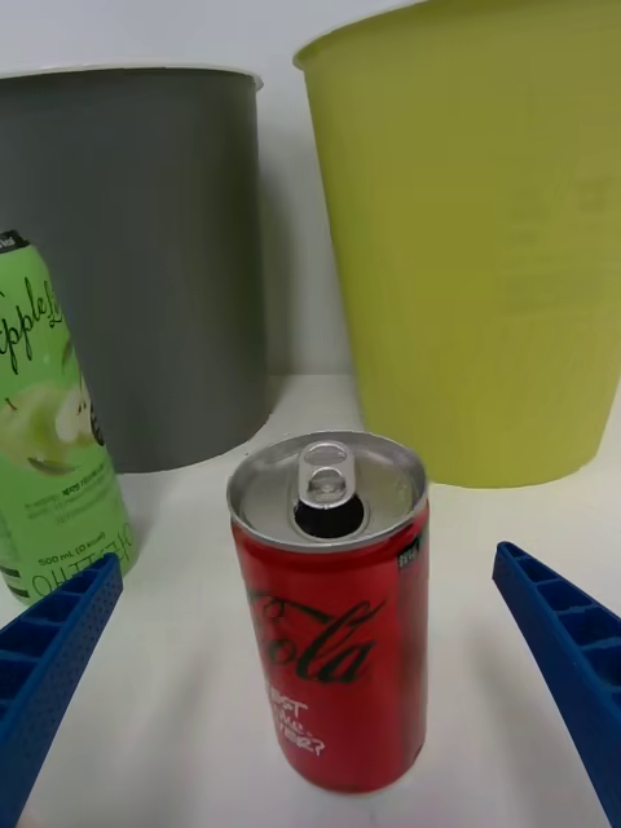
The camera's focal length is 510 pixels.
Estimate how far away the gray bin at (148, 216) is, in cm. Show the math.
Actual size ≈ 23.4 cm
Edges: (125, 68), (139, 470)
Size in pixels = √((139 − 125)² + (470 − 68)²) = 402 px
Distance from the camera = focal length × actual size ÷ size in pixels = 510 × 23.4 ÷ 402 = 29.7 cm
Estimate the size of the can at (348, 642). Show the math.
Actual size ≈ 11.2 cm
Edges: (318, 432), (370, 789)
Size in pixels = √((370 − 318)² + (789 − 432)²) = 361 px
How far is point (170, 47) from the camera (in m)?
0.383
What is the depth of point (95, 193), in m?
0.266
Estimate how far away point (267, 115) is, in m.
0.394
